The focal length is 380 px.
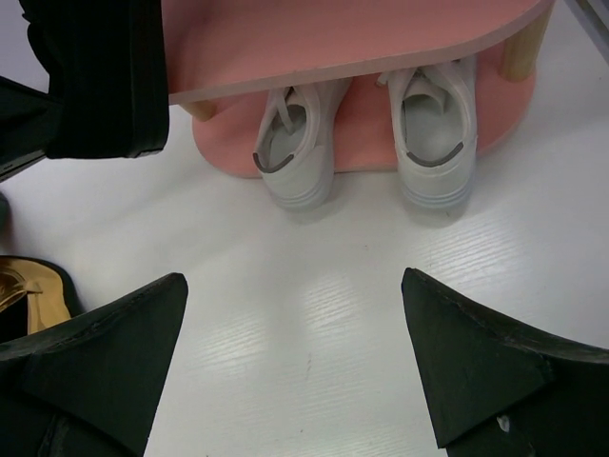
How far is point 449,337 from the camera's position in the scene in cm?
10.1

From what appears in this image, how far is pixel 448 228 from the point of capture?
378 millimetres

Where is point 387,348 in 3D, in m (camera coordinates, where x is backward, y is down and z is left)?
(-0.371, 0.117, -0.081)

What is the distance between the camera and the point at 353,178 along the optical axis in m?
0.424

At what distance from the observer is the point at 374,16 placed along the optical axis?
0.237 metres

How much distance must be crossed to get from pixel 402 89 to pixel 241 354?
1.049ft

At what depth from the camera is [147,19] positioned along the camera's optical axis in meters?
0.236

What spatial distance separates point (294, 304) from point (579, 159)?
316 mm

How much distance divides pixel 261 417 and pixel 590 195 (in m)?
0.391

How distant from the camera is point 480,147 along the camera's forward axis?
0.360 m

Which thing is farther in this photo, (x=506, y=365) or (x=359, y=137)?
(x=359, y=137)

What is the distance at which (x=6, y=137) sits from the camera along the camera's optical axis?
0.223m

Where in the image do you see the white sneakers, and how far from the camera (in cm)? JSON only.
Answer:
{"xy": [295, 153], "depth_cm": 33.7}

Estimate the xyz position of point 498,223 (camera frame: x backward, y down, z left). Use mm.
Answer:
(-363, -8, -186)

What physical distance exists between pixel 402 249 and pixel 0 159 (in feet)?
1.090

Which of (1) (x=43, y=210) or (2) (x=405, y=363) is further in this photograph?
(1) (x=43, y=210)

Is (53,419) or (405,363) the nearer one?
(53,419)

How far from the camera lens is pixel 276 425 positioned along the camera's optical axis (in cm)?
39.1
